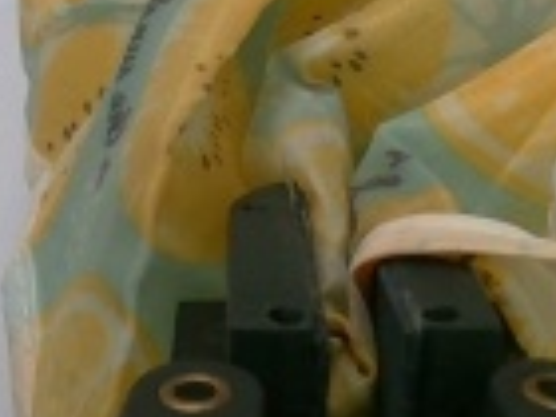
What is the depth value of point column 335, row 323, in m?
0.093
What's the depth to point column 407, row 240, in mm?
93
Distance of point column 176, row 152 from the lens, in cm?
9.6
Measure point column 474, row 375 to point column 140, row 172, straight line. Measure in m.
0.042
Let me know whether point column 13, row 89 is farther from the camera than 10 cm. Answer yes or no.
Yes.
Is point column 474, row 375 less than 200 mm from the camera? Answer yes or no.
Yes.
